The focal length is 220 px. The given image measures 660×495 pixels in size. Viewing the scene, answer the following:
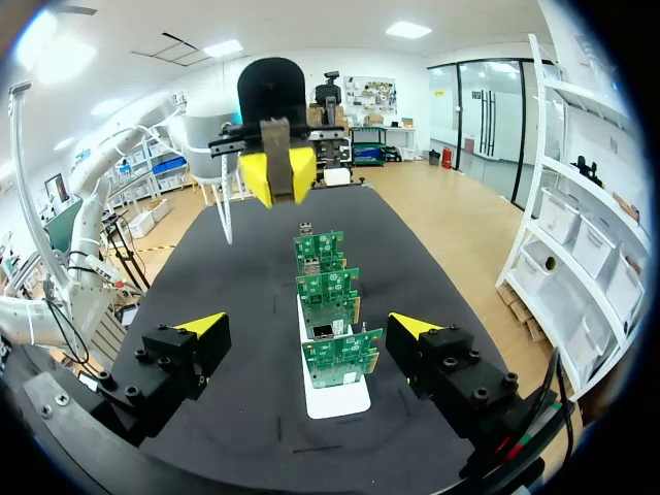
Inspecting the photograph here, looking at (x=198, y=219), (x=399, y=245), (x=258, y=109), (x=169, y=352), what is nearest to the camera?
(x=169, y=352)

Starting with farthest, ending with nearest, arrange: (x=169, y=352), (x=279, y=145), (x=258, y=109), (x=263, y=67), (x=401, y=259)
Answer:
(x=401, y=259)
(x=258, y=109)
(x=263, y=67)
(x=279, y=145)
(x=169, y=352)

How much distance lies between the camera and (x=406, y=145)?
4.259 metres

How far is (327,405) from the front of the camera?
21.3 centimetres

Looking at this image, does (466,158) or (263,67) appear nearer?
(263,67)

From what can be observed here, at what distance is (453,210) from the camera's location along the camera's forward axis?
2.176m

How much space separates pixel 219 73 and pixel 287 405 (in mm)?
4933

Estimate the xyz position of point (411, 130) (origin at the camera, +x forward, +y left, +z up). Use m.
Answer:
(3.984, -2.064, 2.410)

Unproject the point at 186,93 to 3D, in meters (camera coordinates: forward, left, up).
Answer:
(3.132, 2.713, 3.071)

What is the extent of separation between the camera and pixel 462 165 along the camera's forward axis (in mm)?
3505

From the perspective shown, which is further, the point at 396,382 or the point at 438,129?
the point at 438,129

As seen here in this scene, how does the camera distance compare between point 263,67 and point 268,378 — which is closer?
point 263,67

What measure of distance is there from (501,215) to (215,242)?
9.889ft

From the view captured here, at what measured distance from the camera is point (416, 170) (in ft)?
11.524

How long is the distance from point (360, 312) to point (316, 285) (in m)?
0.158

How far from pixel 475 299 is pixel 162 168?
5.516 meters

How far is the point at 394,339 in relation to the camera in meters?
0.093

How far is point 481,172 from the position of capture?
3046mm

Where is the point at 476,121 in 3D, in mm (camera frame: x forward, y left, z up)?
(2760, -2961, 2226)

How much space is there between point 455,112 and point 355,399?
4.935 meters

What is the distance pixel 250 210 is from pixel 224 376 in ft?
1.881

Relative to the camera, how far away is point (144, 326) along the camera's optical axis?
32.4 centimetres

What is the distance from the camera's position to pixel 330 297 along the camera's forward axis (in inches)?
9.38
